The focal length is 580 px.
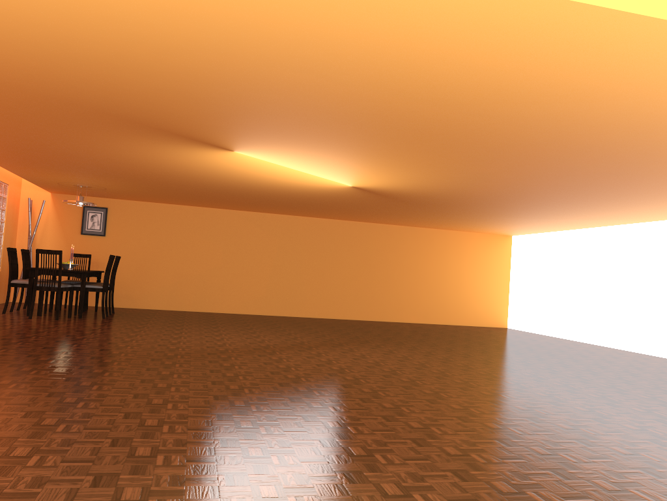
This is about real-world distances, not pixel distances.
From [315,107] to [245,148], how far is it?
142cm

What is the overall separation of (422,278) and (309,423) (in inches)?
307

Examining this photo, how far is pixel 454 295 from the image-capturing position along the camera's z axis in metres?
10.5

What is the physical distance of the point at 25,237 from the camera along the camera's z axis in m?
8.87

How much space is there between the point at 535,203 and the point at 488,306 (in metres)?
4.31

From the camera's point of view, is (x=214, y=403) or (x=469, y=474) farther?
(x=214, y=403)

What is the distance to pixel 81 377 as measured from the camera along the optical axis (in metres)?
3.48

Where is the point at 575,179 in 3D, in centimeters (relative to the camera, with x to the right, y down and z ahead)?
(213, -63, 509)

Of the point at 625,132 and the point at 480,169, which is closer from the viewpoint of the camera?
the point at 625,132

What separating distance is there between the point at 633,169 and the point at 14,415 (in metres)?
4.50

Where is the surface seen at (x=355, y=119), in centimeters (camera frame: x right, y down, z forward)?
(14, -83, 367)

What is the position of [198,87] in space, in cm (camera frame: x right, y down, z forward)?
(-76, -92, 324)

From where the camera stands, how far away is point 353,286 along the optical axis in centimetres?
1006

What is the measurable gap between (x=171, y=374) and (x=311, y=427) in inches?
56.6

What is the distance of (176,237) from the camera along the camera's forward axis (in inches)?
370

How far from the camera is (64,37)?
104 inches

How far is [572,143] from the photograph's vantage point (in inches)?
154

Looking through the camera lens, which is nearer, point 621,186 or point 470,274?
point 621,186

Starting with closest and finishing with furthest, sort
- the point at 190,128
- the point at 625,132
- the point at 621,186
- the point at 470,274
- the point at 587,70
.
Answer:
the point at 587,70 < the point at 625,132 < the point at 190,128 < the point at 621,186 < the point at 470,274

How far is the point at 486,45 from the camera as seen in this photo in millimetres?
2422

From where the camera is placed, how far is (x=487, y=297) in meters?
10.7

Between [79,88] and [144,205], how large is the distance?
608 centimetres

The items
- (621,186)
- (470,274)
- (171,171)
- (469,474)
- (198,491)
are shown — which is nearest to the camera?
(198,491)
